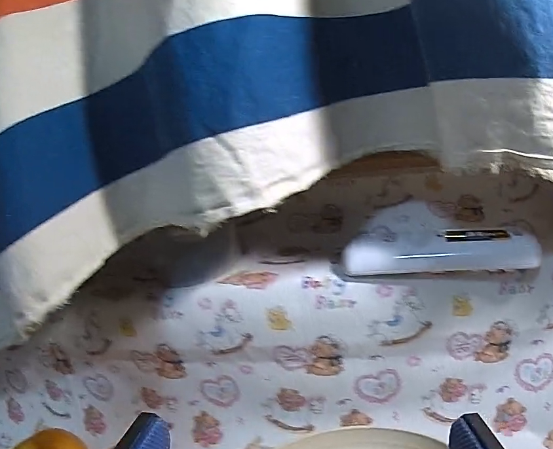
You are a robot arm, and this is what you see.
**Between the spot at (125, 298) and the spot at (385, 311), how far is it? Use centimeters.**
21.0 cm

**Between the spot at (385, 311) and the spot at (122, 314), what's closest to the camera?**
the spot at (385, 311)

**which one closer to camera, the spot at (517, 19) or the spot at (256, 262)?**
the spot at (517, 19)

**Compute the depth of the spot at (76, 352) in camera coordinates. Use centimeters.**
33.5 cm

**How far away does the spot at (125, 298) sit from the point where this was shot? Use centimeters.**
31.8 cm

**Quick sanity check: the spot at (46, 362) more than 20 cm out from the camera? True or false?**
true

